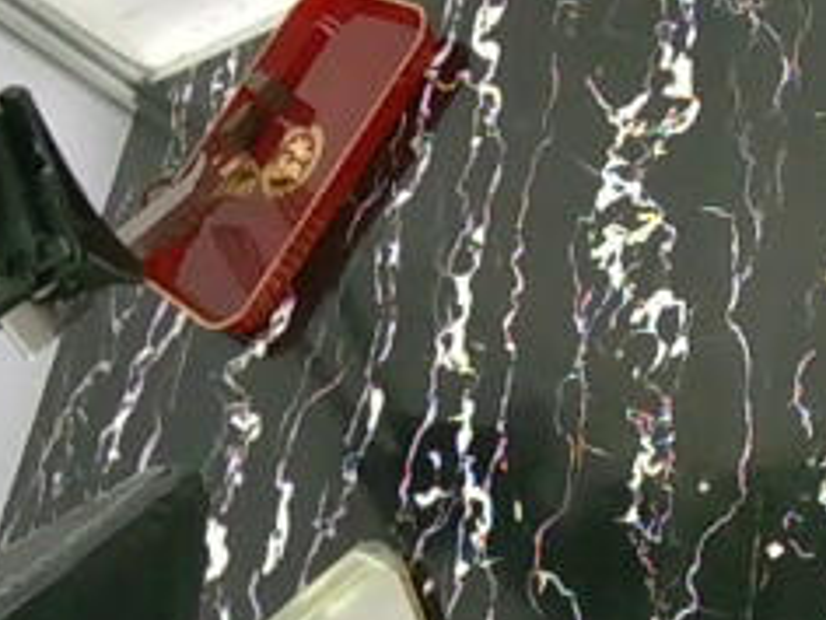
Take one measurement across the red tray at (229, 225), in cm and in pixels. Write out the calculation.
True size ≈ 24.8 cm
Edges: (175, 299), (405, 3)
Apparent size = √((405 - 175)² + (299 - 3)²) = 375 px
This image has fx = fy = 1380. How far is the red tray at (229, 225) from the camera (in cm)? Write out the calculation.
Distance = focal length × true size / apparent size = 1380 × 24.8 / 375 = 91.3 cm
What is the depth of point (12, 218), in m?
0.65
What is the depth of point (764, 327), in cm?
61.1
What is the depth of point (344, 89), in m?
0.90
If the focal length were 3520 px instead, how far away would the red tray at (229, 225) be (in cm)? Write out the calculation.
Distance = focal length × true size / apparent size = 3520 × 24.8 / 375 = 232.8 cm
